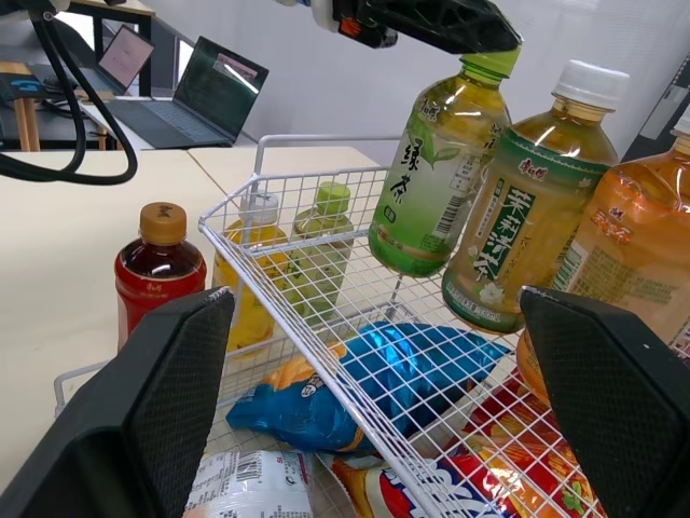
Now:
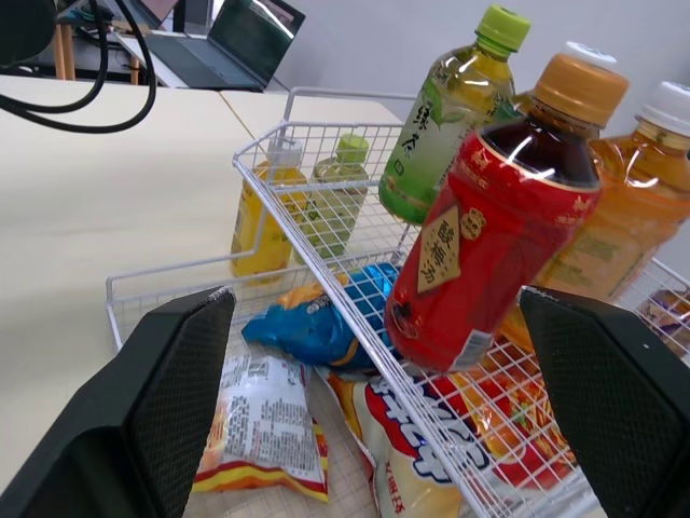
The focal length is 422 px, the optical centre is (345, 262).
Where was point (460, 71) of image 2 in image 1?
[449, 103]
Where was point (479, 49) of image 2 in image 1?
[466, 78]
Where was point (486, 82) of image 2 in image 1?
[479, 112]
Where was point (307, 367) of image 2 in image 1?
[307, 455]
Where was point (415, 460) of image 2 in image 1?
out of view
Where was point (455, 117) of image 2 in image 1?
[449, 153]
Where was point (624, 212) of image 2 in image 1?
[679, 246]
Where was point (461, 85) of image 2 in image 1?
[452, 118]
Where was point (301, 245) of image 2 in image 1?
[288, 322]
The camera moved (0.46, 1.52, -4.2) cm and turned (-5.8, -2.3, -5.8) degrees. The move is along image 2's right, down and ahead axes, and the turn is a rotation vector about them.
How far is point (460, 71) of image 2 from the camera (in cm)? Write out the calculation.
In image 1: (449, 103)
Lens distortion: small
With the camera's turn undone = (449, 103) rotated by (5.8, 2.3, 5.8) degrees = (491, 63)
Parallax in x = 491 - 460 = 31 px
Pixels from centre = 491 - 345 = 146 px
Depth = (focal length × move right - pixels from centre × move ahead) / parallax = (422 × 0.46 - 146 × (-4.2)) / 31 = (194.12 - (-613.2)) / 31 = 807.32 / 31 = 26.0 cm
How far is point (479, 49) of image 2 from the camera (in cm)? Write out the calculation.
In image 1: (466, 78)
Lens distortion: small
With the camera's turn undone = (466, 78) rotated by (5.8, 2.3, 5.8) degrees = (513, 37)
Parallax in x = 513 - 479 = 34 px
Pixels from centre = 513 - 345 = 168 px
Depth = (focal length × move right - pixels from centre × move ahead) / parallax = (422 × 0.46 - 168 × (-4.2)) / 34 = (194.12 - (-705.6)) / 34 = 899.72 / 34 = 26.5 cm
